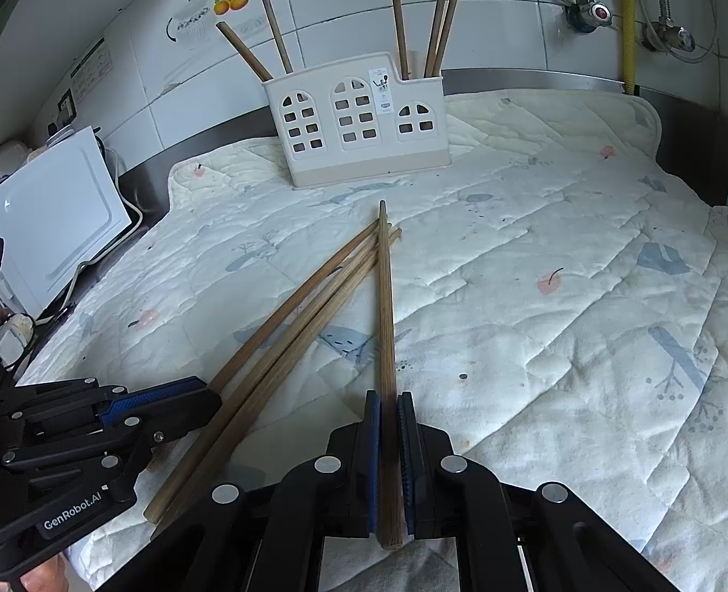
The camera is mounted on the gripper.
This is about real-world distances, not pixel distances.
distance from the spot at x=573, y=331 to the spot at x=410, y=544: 0.116 m
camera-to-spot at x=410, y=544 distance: 0.082 m
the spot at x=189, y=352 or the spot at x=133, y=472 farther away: The spot at x=189, y=352
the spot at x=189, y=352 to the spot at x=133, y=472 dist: 0.107 m
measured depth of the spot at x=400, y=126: 0.319 m
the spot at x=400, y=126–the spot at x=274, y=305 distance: 0.241 m
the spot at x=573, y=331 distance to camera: 0.131 m
